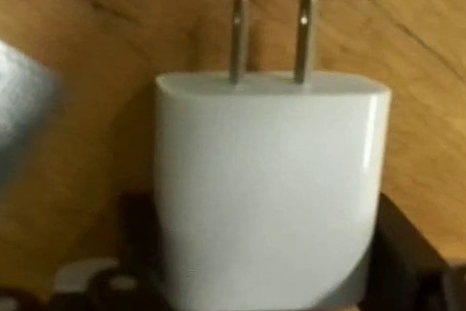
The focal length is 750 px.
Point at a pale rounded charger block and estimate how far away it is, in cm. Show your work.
Pixel: (270, 145)
Endpoints: (155, 192), (379, 192)
Apparent size = 379 − 155 = 224 px
Real size ≈ 4.2 cm
Depth = focal length × real size ÷ apparent size = 750 × 4.2 ÷ 224 = 14.1 cm
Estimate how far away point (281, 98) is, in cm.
13.3
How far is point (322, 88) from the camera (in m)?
0.138
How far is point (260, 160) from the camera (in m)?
0.137
